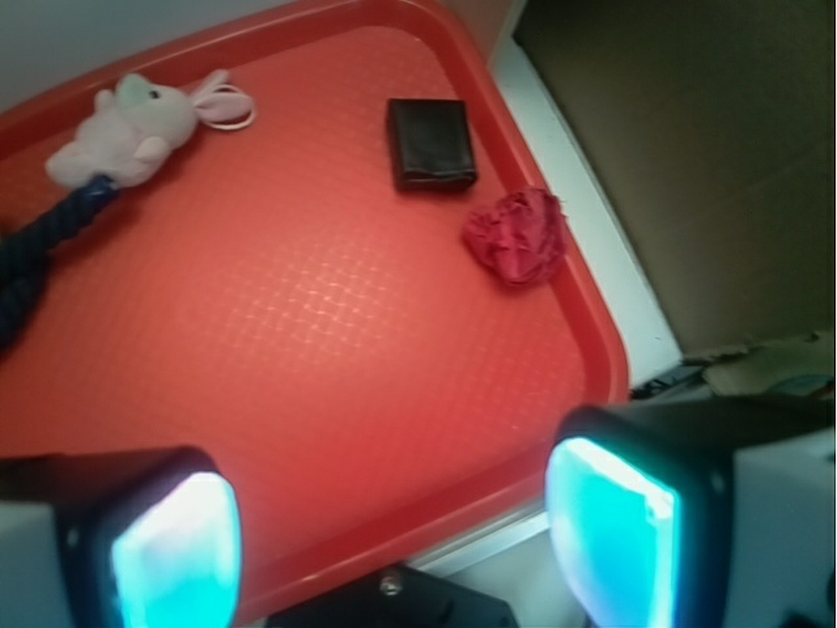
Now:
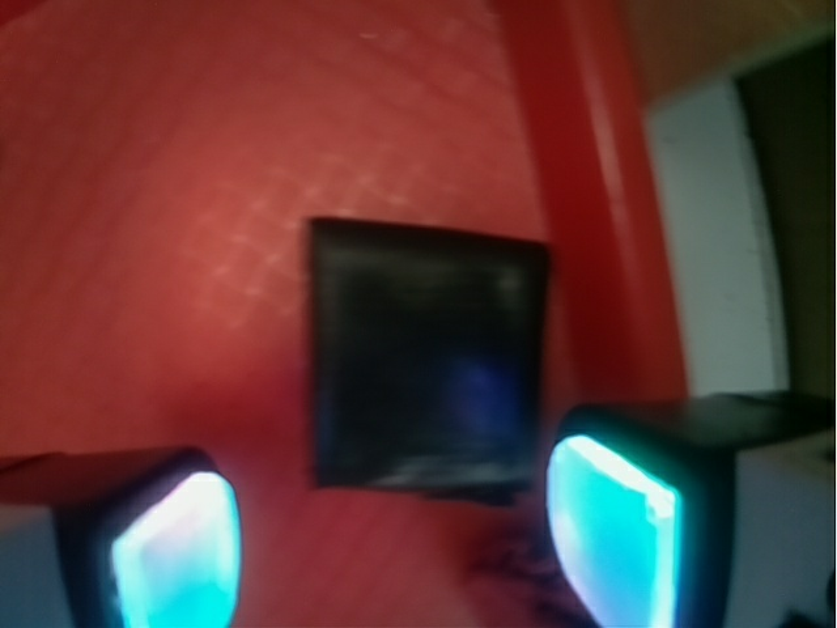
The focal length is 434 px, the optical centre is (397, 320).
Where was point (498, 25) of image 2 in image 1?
[432, 57]
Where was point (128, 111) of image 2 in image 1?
[308, 98]
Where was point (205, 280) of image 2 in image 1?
[344, 149]
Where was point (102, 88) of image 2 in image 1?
[296, 91]
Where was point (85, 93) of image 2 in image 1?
[290, 93]
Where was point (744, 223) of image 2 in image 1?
[546, 107]
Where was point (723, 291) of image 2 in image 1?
[545, 132]
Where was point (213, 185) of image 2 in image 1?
[343, 118]
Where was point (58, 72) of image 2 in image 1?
[277, 87]
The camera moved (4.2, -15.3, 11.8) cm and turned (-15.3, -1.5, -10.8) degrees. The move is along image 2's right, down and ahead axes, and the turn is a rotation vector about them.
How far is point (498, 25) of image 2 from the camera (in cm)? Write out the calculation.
Match in image 1: (432, 57)
Lens distortion: too large to triangulate
Estimated depth ≈ 9.0 cm
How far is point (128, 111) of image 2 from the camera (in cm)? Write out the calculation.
Match in image 1: (308, 98)
Lens distortion: too large to triangulate
Estimated depth ≈ 8.7 cm
